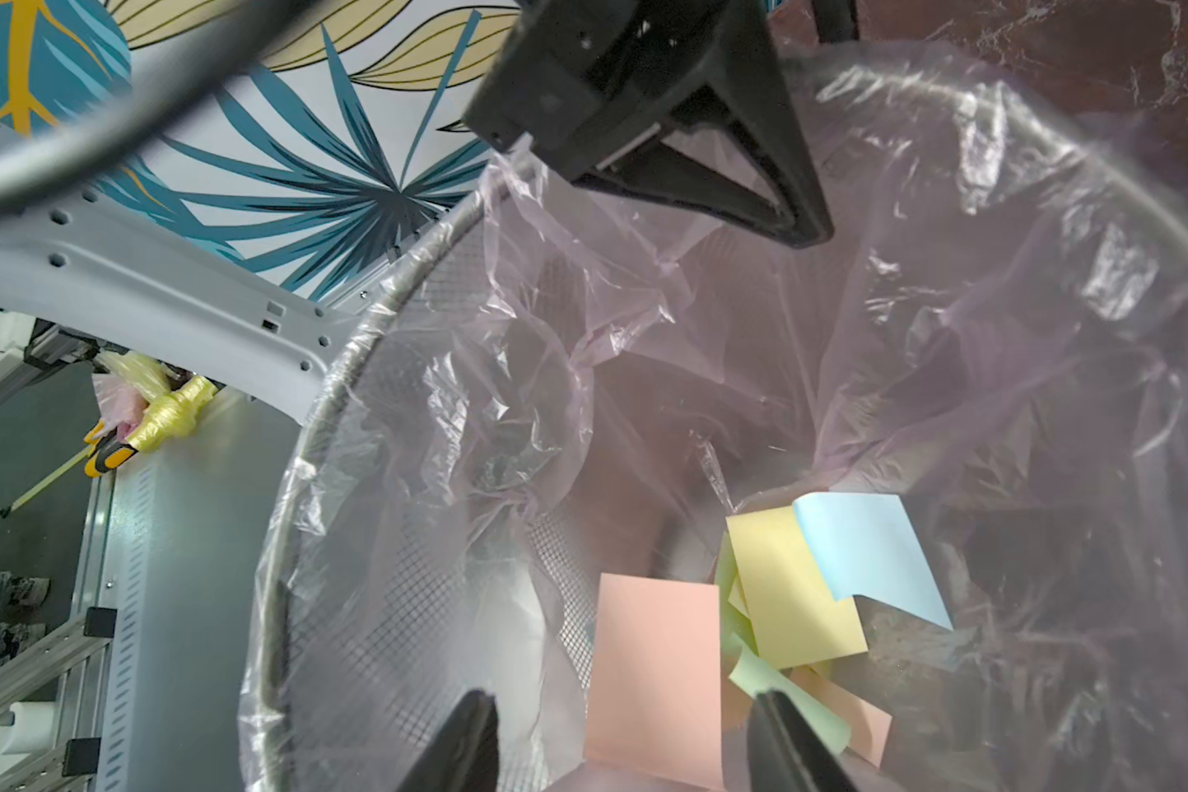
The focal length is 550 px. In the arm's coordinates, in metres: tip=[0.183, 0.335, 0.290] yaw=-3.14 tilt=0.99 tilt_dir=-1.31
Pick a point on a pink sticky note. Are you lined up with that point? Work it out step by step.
Pink sticky note: at (656, 678)
Where the gripper would land, going straight down: (795, 715)
Error right in the picture ~ -0.036 m
Error up in the picture ~ 0.011 m
Picture right, in the arm's axes = (cos(yaw), sin(yaw)) = (cos(-3.14), sin(-3.14)) = (-1.000, -0.002)
Picture up, in the arm's axes = (-sin(yaw), cos(yaw)) = (0.002, -1.000)
Move = error right * picture right + error up * picture up = -0.036 * (-1.000, -0.002) + 0.011 * (0.002, -1.000) = (0.036, -0.011) m
Target = tip + move = (0.183, 0.335) + (0.036, -0.011) = (0.219, 0.324) m
Length of the move = sqrt(0.036**2 + (-0.011)**2) = 0.038 m
Lined up (within 0.02 m)? 0.038 >= 0.02, so no
